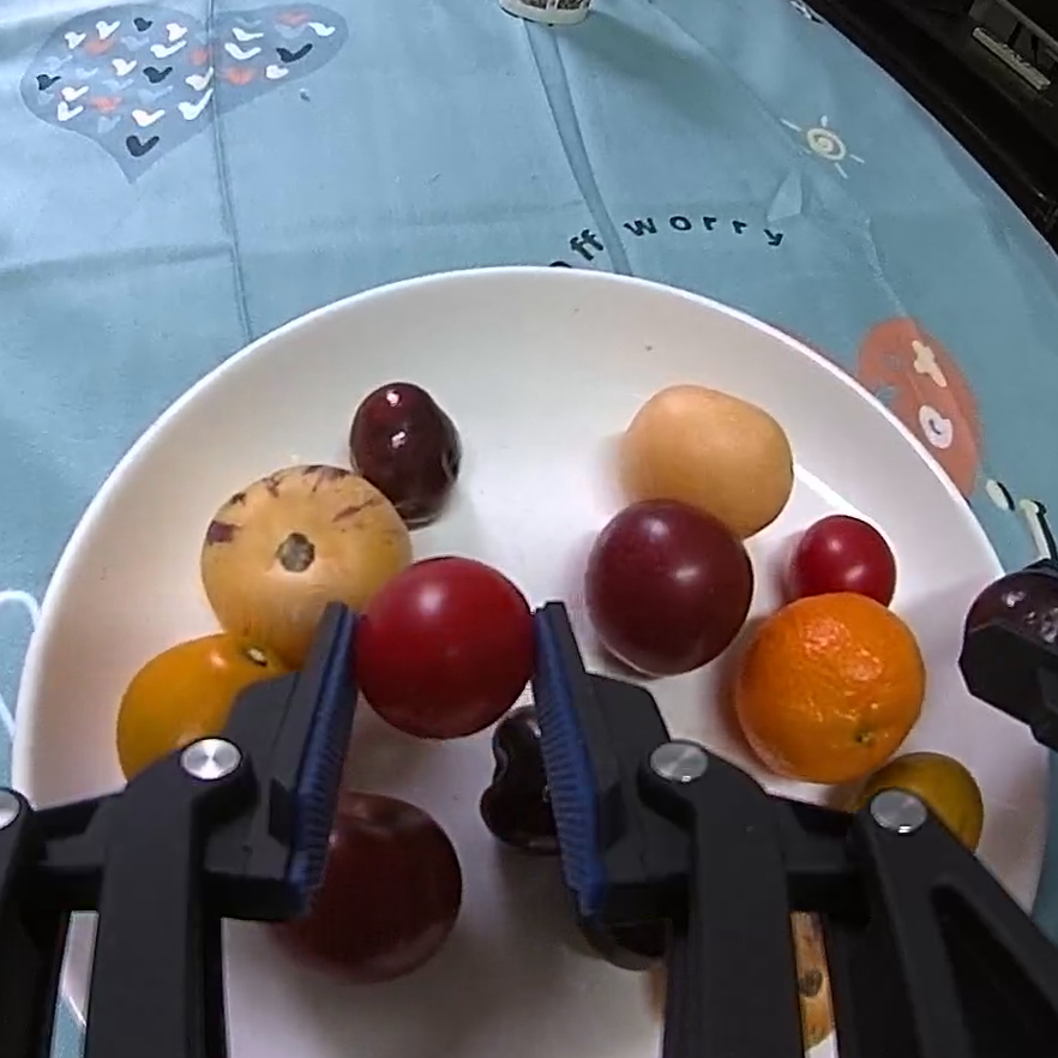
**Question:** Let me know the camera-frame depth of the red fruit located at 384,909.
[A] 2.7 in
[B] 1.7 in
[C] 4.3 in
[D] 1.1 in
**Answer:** C

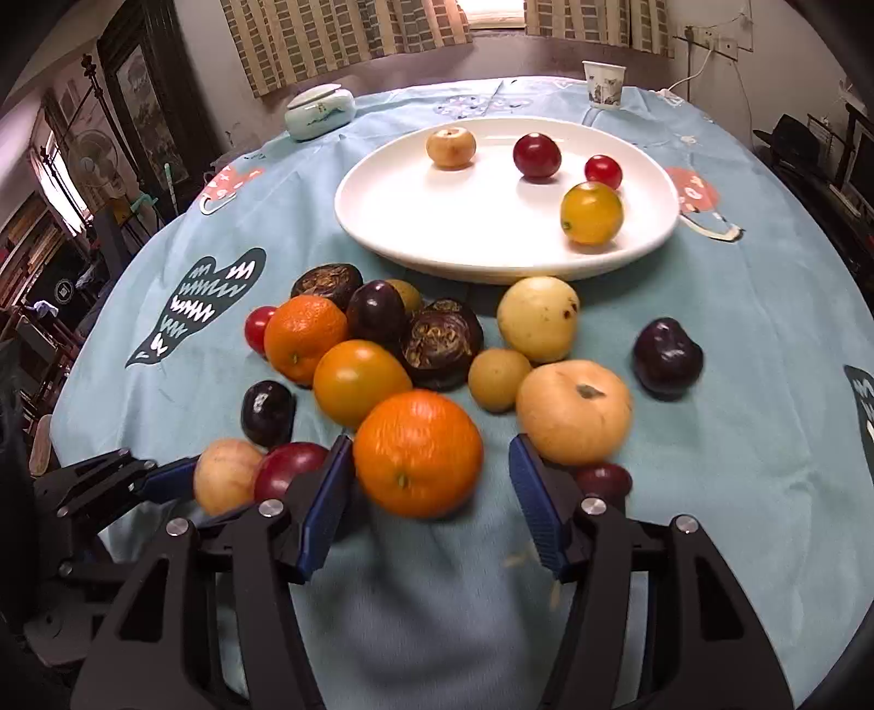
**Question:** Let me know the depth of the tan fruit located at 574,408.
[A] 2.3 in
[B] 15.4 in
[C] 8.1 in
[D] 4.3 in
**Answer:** D

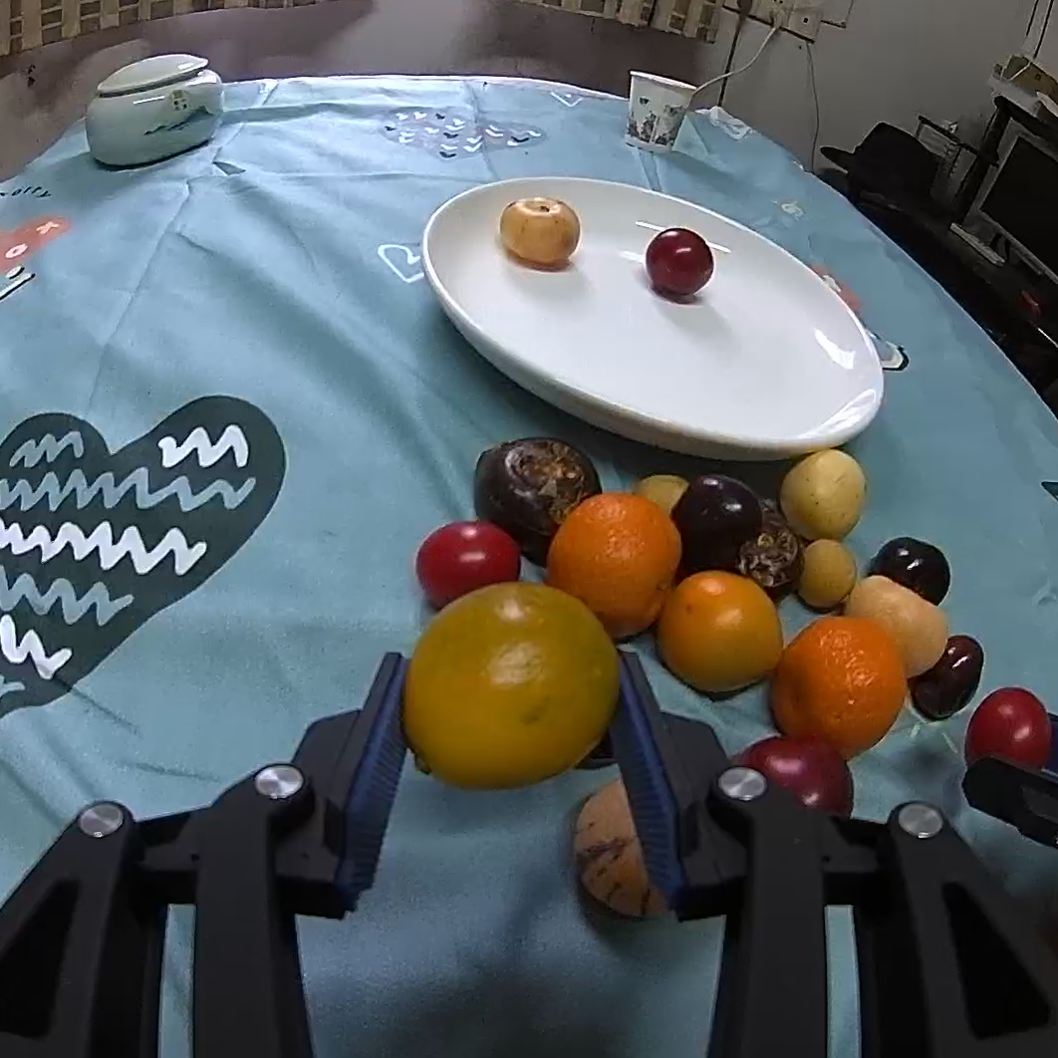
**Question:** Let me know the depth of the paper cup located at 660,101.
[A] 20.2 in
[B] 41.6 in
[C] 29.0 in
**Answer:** A

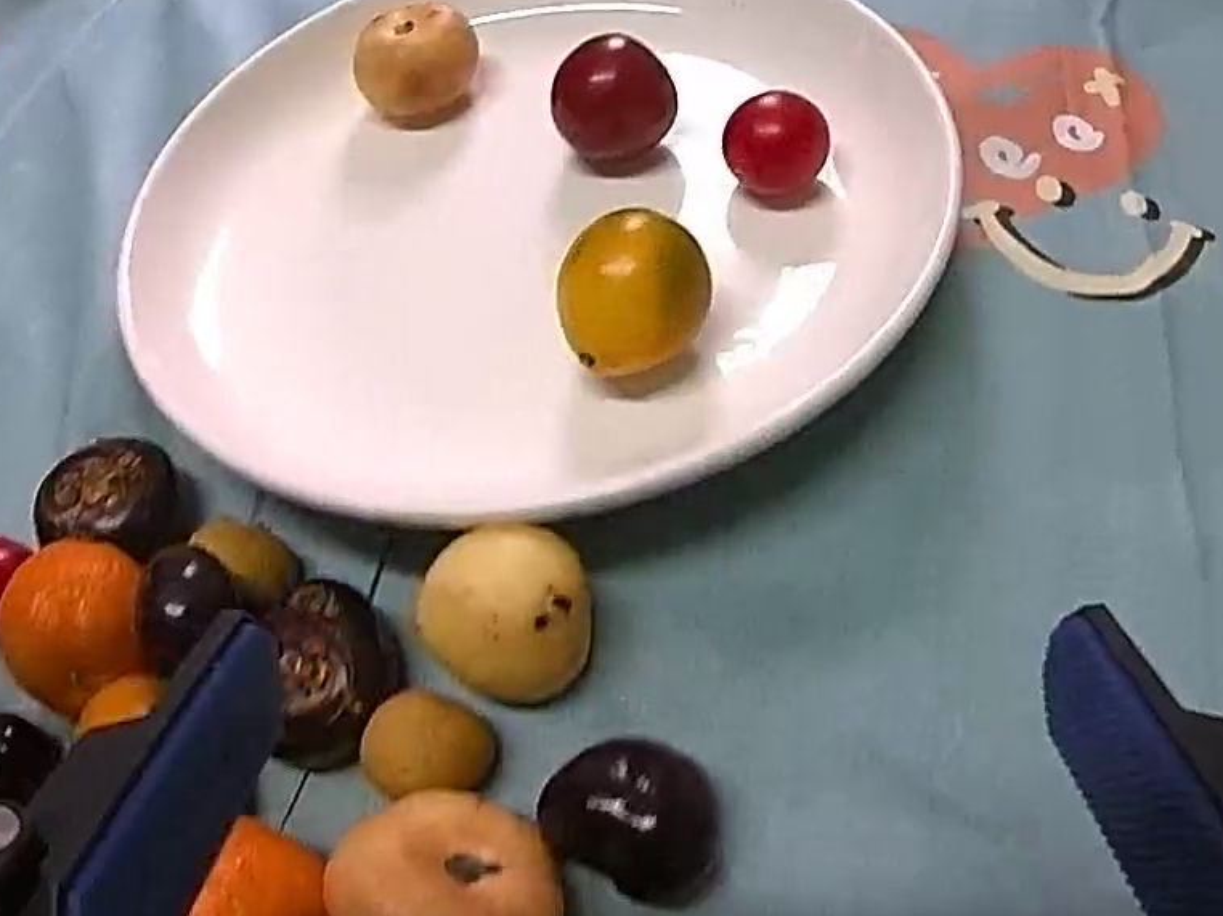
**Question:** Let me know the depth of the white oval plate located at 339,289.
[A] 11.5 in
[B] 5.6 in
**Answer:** A

